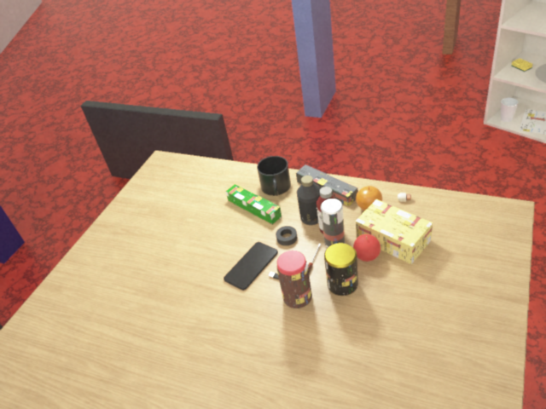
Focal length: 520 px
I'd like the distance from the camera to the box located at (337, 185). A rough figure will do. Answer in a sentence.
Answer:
The camera's distance to the box located at (337, 185) comes out to 1.5 m.
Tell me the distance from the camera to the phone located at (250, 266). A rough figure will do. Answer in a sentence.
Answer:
Looking through the camera, the phone located at (250, 266) is about 1.3 m away.
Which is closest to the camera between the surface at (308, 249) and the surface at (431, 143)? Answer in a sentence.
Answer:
In this photo, of the surface at (308, 249) and the surface at (431, 143), the one closer to the camera is the surface at (308, 249).
